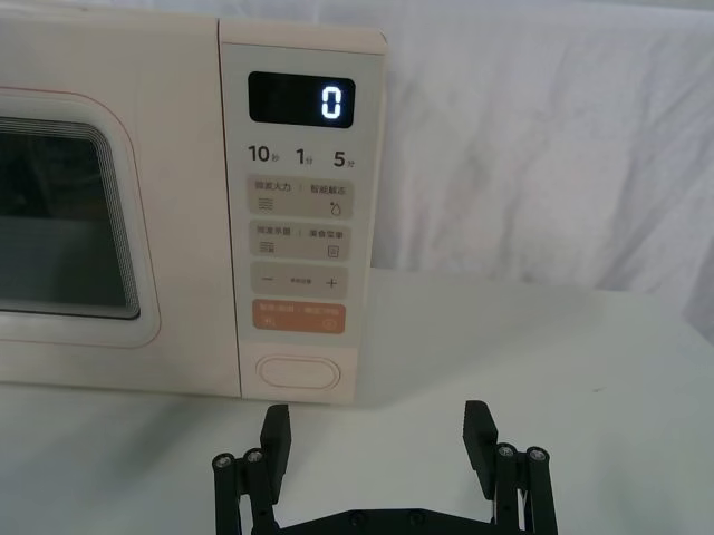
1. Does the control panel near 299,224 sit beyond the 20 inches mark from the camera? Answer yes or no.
No.
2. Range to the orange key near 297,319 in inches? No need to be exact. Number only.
12
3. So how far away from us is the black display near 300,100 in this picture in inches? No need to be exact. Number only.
10
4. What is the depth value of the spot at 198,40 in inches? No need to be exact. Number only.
9
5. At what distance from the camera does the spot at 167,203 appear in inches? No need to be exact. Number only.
11
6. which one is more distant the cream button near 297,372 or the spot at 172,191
cream button near 297,372
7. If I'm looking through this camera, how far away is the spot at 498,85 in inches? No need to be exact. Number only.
21
